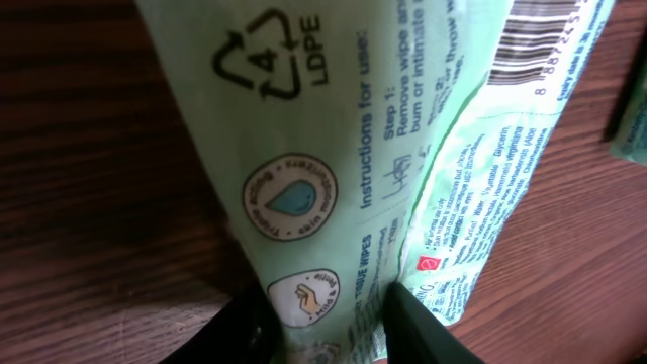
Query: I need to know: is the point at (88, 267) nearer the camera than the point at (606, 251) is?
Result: Yes.
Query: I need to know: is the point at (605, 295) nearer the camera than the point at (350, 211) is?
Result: No.
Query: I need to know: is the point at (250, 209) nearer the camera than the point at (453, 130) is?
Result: Yes.
